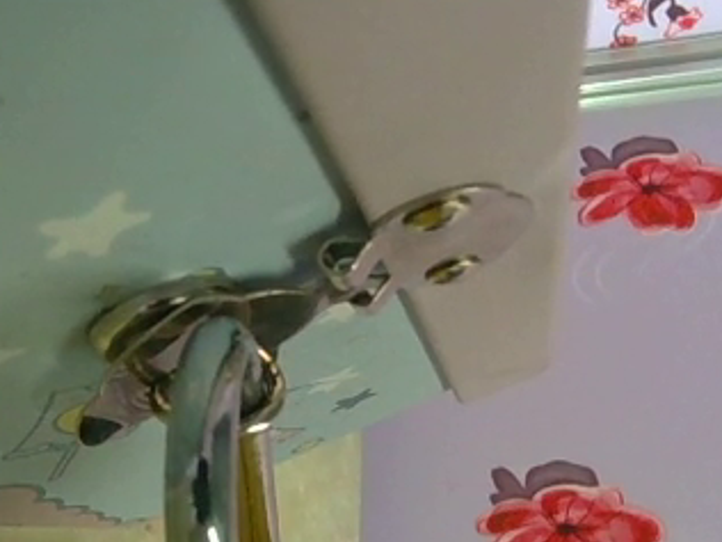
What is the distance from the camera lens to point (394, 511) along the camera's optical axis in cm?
65.2

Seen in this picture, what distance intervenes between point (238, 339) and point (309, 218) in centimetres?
1.1

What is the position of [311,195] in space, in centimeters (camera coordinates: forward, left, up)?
(6.1, 0.3, 0.5)

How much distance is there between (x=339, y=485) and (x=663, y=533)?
240 millimetres

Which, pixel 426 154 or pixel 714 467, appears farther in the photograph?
pixel 714 467

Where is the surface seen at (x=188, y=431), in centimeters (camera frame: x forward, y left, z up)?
(6.1, 1.2, -1.1)

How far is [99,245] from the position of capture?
0.059 m

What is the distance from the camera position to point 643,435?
0.652 metres

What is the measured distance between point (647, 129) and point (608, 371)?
0.691ft

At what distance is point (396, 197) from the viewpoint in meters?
0.063

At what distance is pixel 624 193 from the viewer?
2.424ft

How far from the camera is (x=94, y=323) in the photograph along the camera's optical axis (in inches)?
2.70

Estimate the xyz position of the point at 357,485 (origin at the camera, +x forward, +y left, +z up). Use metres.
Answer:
(0.583, 0.003, -0.140)

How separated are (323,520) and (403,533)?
178 millimetres

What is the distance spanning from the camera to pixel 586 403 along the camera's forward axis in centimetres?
66.8

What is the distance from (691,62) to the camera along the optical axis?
74.8 centimetres

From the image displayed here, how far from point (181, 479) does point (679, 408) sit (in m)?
0.647

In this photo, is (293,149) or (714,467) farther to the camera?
(714,467)

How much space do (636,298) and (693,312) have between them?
40 millimetres

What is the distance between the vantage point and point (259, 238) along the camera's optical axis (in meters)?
0.064

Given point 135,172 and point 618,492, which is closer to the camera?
point 135,172
